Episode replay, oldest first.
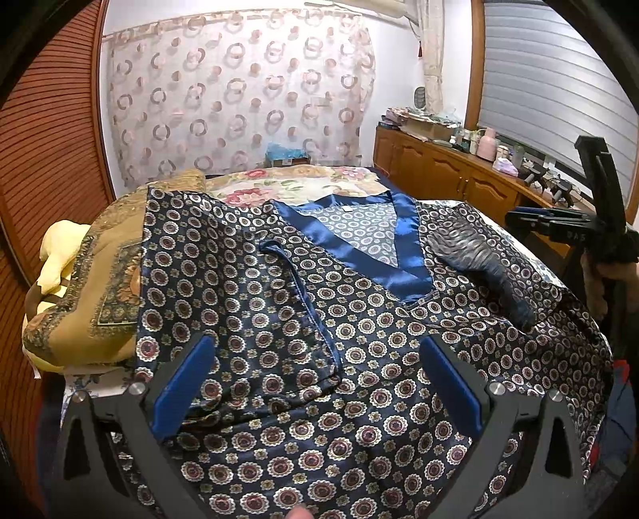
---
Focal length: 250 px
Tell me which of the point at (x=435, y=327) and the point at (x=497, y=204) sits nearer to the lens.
I'd say the point at (x=435, y=327).

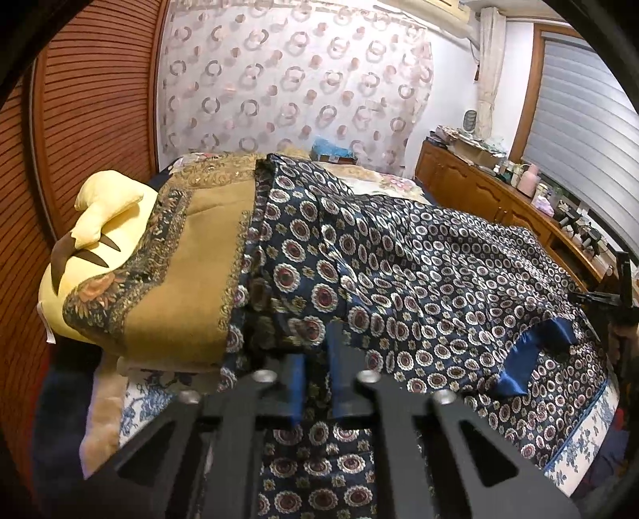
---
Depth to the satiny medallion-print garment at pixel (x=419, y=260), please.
That's 0.256 metres.

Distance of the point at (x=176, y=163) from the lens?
1.040 metres from the camera.

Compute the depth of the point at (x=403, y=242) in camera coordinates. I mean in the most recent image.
0.252 metres or so.

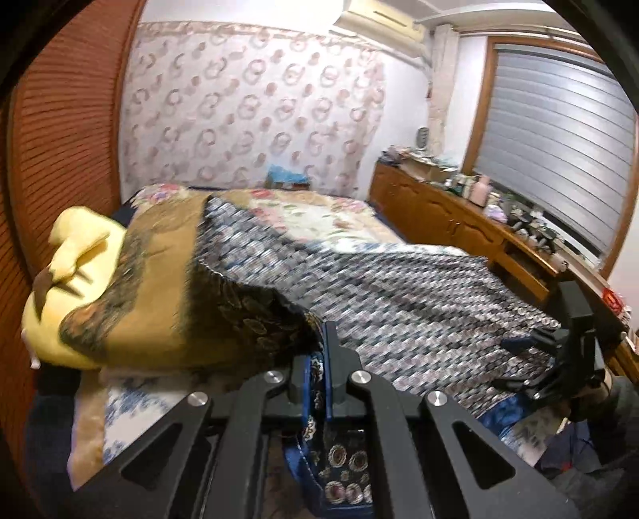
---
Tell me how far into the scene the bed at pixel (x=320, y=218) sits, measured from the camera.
Around 1.267 metres.

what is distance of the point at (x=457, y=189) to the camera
It's about 1.695 metres away.

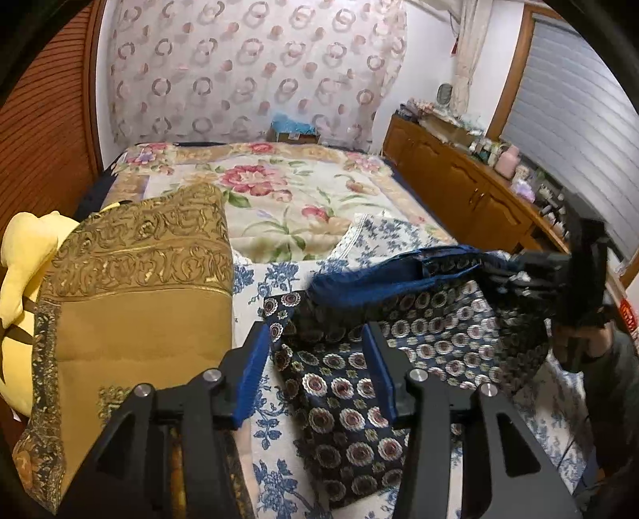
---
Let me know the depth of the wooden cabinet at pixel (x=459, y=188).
Approximately 1.339 metres.

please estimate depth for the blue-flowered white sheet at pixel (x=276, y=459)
I'd estimate 0.126 metres.

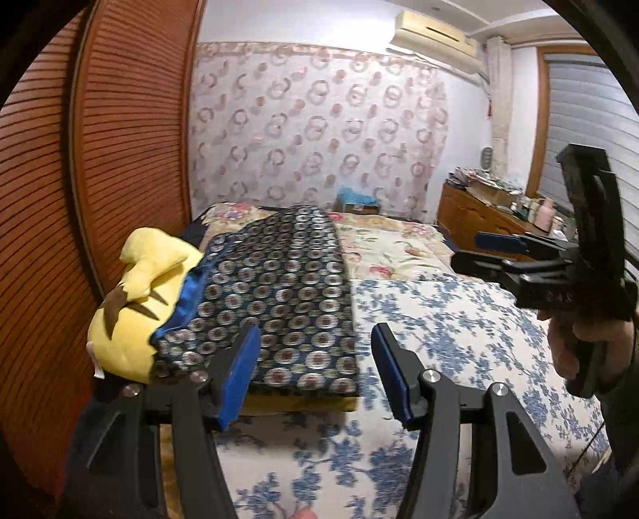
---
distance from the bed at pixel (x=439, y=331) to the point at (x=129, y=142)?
Somewhere around 0.978 metres.

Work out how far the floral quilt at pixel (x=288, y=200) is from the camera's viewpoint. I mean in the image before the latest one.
It's 0.832 metres away.

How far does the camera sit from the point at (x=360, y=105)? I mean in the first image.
Looks like 1.828 metres.

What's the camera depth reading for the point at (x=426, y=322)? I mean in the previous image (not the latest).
About 0.196 metres.

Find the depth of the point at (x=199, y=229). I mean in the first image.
Maybe 0.221 metres.

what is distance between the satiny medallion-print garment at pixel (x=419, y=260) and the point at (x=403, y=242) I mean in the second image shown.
Around 0.028 metres, point to point.

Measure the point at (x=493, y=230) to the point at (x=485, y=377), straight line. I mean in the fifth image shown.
My estimate is 1.681 metres.

